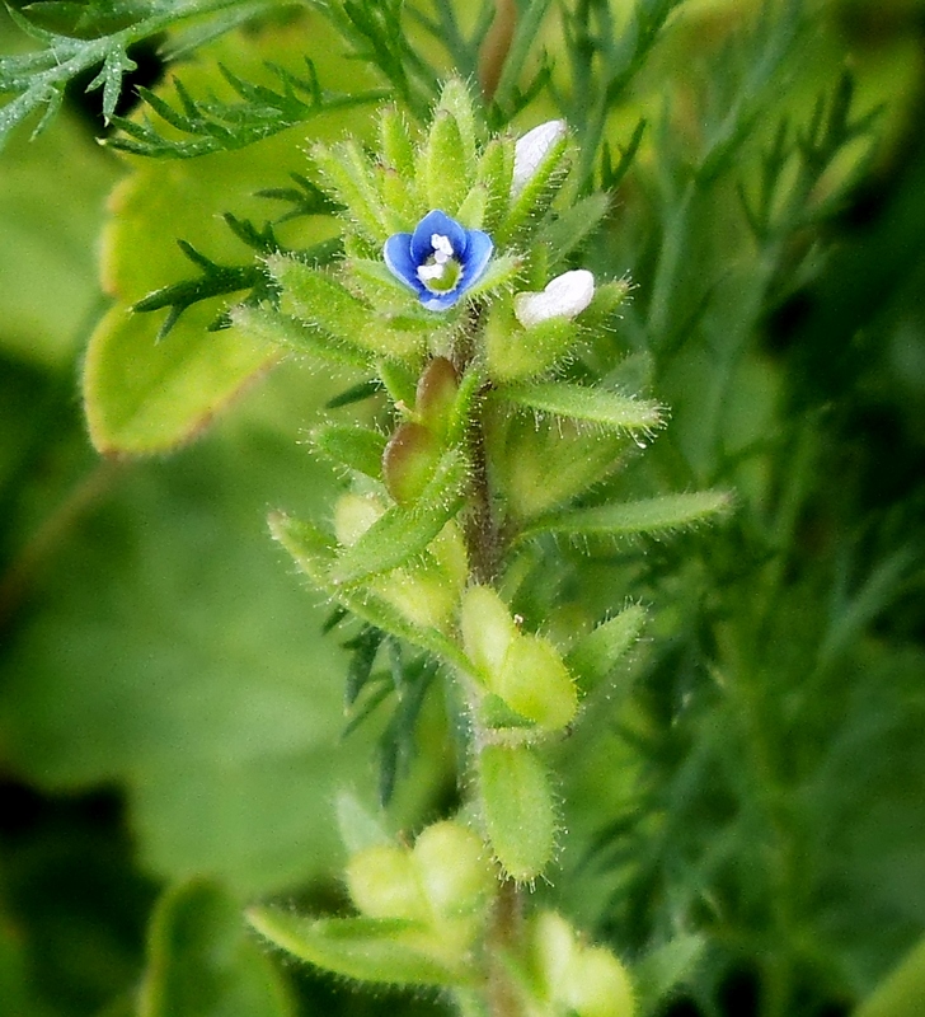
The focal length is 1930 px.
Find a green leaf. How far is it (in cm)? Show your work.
Pixel: (151, 226)
Edge pixels: (128, 451), (262, 32)
Apparent span = √((262 − 128)² + (451 − 32)²) = 440 px
Physical span ≈ 1.5 cm
Distance = focal length × physical span / apparent span = 1930 × 1.5 / 440 = 6.6 cm
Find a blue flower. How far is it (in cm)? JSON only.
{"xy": [438, 259], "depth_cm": 5.1}
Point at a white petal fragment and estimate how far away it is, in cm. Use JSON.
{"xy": [555, 299], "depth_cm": 5.1}
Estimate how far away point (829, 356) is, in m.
0.077
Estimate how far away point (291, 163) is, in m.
0.065
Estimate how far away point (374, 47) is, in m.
0.057
